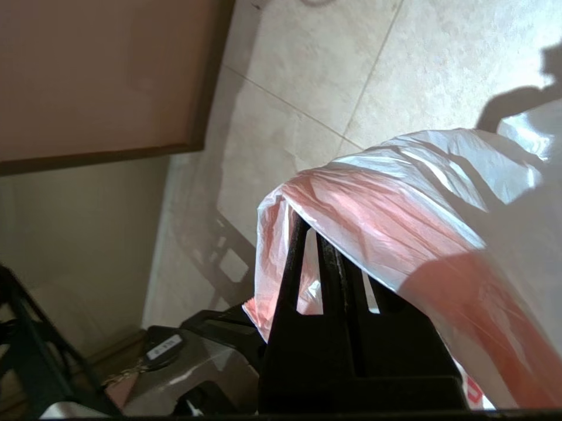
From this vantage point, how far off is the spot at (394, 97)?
52.2 cm

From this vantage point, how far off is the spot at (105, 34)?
55.0 cm

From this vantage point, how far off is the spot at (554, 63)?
39.5 cm

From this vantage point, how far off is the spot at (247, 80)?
69.1 cm

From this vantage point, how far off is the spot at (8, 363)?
42.8 cm

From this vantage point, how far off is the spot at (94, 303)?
94.4 cm

